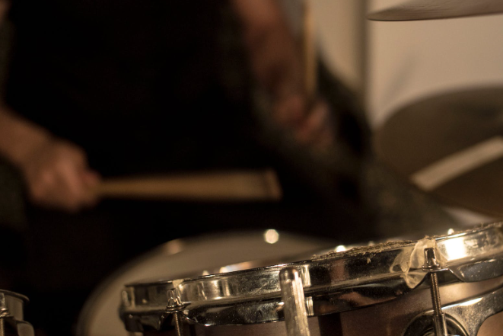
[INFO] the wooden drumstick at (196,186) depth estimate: 82 cm
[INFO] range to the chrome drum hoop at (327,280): 44 cm
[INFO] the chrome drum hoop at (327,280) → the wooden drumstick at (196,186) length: 41 cm
